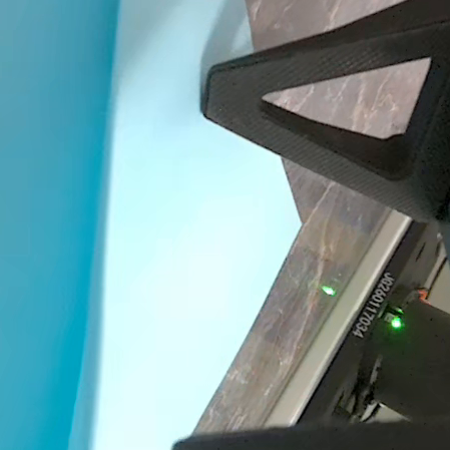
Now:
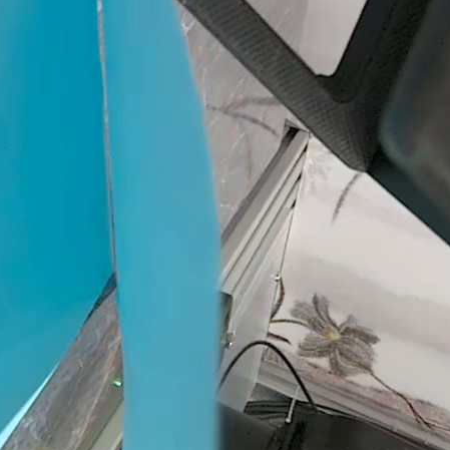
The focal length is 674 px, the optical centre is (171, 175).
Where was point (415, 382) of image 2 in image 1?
out of view
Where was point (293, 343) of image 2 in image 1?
out of view
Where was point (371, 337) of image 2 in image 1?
out of view
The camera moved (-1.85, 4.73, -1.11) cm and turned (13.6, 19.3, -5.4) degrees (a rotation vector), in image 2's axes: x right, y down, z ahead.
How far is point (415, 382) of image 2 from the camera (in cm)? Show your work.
Match in image 1: out of view, so can't triangulate
Estimated depth ~ 71.5 cm
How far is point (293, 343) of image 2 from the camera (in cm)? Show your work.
Match in image 1: out of view, so can't triangulate
Estimated depth ~ 75.9 cm
